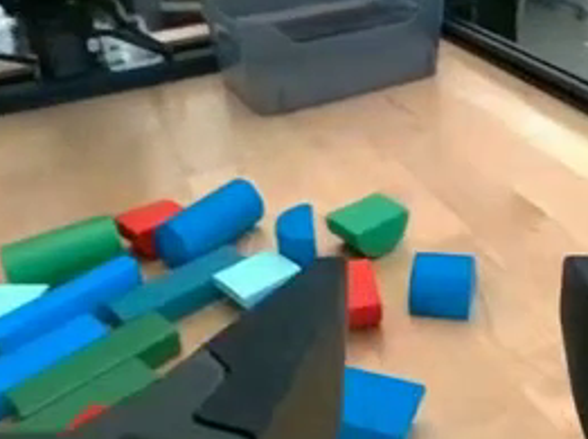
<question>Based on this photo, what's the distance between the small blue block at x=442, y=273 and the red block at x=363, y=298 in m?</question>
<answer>0.043 m.</answer>
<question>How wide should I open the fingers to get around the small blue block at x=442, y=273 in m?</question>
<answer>0.031 m.</answer>
